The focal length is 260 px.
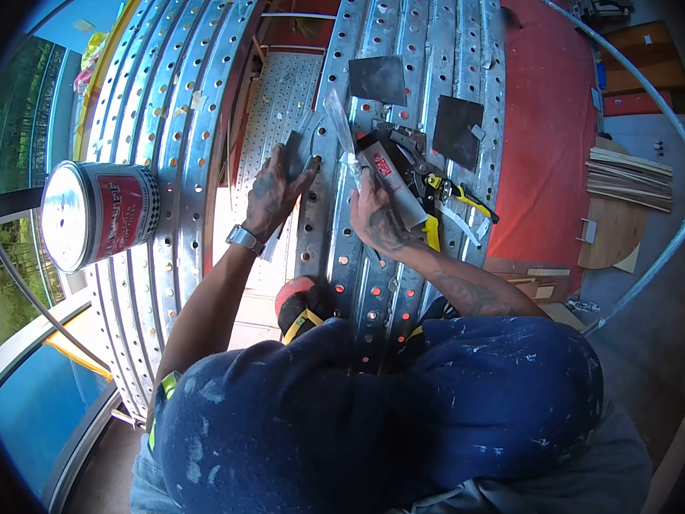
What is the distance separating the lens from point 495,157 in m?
0.45

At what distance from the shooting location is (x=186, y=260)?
1.465 ft

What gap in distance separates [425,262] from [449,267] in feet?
0.11

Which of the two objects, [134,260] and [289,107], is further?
[289,107]

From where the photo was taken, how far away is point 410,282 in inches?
19.50

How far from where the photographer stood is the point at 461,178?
1.470ft

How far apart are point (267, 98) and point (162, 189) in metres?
1.57

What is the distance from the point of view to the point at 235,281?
32.2 centimetres

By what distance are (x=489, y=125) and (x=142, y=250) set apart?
0.76 metres

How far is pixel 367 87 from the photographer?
395 mm

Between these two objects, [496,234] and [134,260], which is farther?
[496,234]

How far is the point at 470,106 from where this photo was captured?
1.362 feet

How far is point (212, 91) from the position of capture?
0.38 m

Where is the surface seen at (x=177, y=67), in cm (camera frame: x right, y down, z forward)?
(-35.4, -38.8, 35.7)

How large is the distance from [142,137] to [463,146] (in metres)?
0.65

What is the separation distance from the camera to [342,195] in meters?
0.45

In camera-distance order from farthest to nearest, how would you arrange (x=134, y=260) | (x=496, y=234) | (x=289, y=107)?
1. (x=496, y=234)
2. (x=289, y=107)
3. (x=134, y=260)

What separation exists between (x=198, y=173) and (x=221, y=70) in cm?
20.8

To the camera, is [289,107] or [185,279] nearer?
[185,279]

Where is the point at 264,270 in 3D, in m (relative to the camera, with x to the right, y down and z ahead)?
(-0.573, 0.100, 1.874)

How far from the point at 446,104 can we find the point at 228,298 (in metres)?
0.49

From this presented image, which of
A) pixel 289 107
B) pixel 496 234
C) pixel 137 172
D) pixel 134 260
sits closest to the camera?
pixel 137 172

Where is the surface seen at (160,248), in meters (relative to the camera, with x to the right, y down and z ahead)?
(-0.366, -0.015, 0.436)
